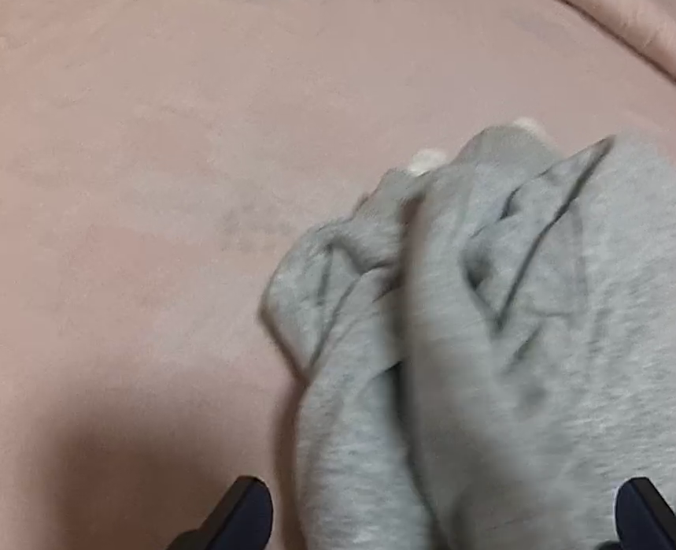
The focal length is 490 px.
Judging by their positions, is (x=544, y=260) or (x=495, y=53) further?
(x=495, y=53)

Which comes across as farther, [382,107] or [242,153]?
[382,107]

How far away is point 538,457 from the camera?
0.114 m

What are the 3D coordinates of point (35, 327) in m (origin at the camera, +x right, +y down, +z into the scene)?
(-0.121, 0.014, 0.163)

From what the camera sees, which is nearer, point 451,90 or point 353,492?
point 353,492

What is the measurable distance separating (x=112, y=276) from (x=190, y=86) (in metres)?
0.120

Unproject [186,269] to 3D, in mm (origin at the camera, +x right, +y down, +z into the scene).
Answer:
(-63, -4, 193)

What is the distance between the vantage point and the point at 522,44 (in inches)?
15.40

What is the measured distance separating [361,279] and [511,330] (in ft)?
0.195

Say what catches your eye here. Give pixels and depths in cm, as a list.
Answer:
- pink bed (55, 193): 19.3 cm

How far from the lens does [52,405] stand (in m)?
0.151

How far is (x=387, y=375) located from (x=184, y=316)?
8.5 centimetres

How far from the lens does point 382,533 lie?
121 millimetres

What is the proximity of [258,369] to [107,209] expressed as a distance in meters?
0.099

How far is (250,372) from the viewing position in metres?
0.179

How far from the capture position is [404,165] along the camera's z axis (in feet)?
0.834

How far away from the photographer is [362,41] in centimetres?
31.0

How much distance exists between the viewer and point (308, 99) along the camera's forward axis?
0.263 metres
